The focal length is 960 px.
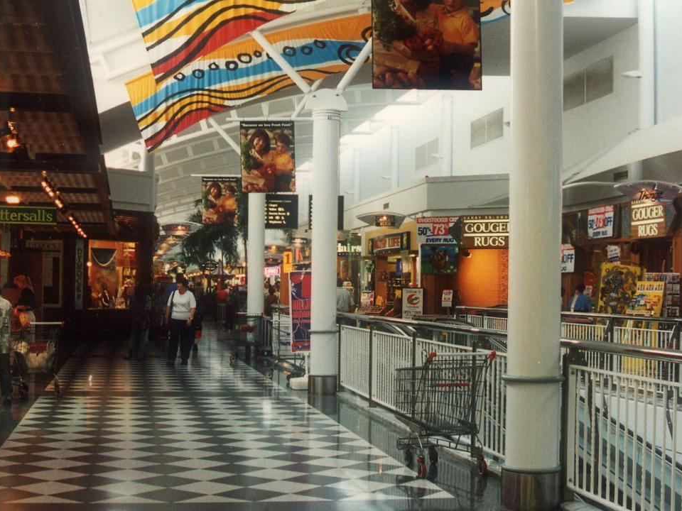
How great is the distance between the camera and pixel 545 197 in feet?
22.0

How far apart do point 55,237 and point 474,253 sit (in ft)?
38.2

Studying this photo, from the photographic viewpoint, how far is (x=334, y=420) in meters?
11.3

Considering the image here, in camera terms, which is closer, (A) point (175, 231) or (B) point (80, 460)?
(B) point (80, 460)

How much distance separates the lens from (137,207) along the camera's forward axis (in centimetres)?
2728

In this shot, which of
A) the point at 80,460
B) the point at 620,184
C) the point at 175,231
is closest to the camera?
the point at 80,460

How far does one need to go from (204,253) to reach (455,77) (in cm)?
3525

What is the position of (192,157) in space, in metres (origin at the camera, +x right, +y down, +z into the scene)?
(-5.83, -3.82, 37.47)

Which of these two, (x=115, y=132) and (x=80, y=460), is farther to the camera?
(x=115, y=132)

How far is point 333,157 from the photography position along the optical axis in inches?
543

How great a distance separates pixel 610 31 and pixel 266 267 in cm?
1408

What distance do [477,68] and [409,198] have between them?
1741 cm

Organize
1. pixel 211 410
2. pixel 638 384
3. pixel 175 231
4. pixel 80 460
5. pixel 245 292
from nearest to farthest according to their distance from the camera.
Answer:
pixel 638 384 → pixel 80 460 → pixel 211 410 → pixel 245 292 → pixel 175 231

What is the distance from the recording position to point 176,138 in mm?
31368

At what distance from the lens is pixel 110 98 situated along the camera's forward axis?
19.2 m

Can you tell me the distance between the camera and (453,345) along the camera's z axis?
30.6 ft

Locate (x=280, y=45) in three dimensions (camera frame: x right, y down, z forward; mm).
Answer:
(-927, -3215, 14635)

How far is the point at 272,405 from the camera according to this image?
12604mm

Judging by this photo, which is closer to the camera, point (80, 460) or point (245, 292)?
point (80, 460)

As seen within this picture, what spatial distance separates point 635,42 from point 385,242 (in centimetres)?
1456

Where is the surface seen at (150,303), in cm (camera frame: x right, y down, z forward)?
(-412, 104, 2067)

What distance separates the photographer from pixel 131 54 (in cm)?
2024

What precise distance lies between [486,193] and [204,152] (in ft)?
55.4
